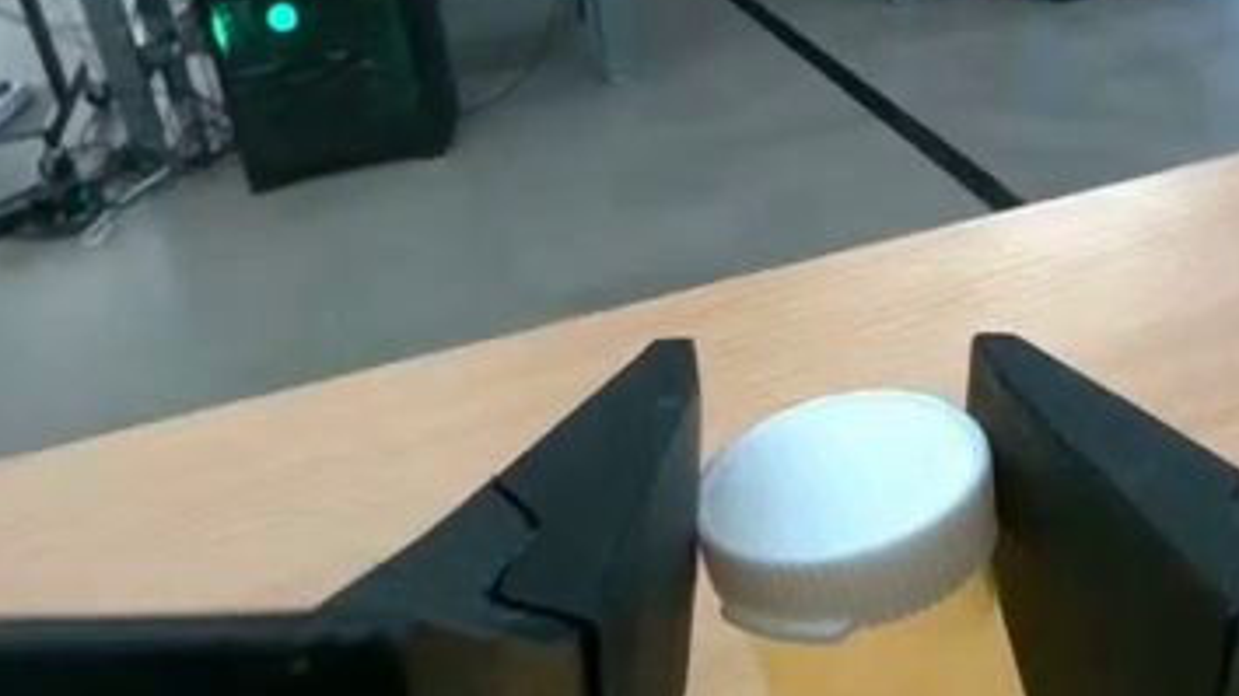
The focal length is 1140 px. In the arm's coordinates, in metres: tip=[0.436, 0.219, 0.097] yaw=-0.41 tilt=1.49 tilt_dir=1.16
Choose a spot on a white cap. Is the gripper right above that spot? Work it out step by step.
White cap: at (845, 508)
Where the gripper would land: (829, 394)
Error right in the image ≈ 0.000 m
Error up in the image ≈ -0.018 m
Image right, in the arm's axes = (cos(yaw), sin(yaw)) = (cos(-0.41), sin(-0.41)) = (0.917, -0.399)
Image up, in the arm's axes = (-sin(yaw), cos(yaw)) = (0.399, 0.917)
Move = error right · image right + error up · image up = 0.000 · (0.917, -0.399) + (-0.018) · (0.399, 0.917) = (-0.007, -0.017) m
Target = tip + move = (0.436, 0.219) + (-0.007, -0.017) = (0.429, 0.202) m
Length of the move = √((-0.007)² + (-0.017)²) = 0.018 m
Lined up (within 0.02 m)? 0.018 < 0.02, so yes
